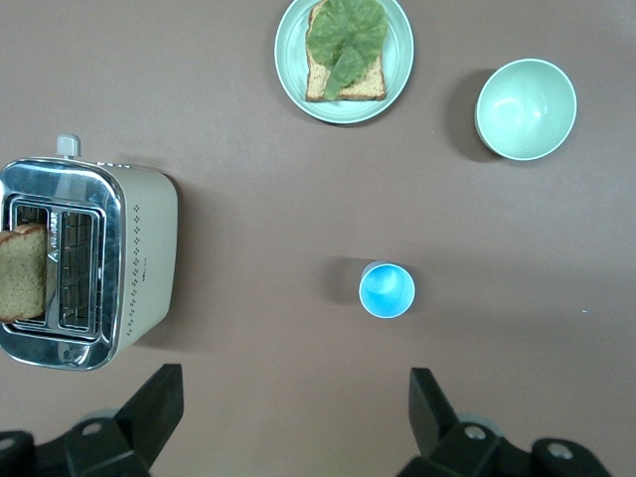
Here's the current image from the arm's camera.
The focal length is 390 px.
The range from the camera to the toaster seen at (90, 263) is 44.6 centimetres.
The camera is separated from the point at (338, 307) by 62.7 centimetres.
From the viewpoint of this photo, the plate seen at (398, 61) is 56.2 centimetres away.
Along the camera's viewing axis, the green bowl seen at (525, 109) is 56.4 centimetres out.
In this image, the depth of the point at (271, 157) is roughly 59.6 centimetres.
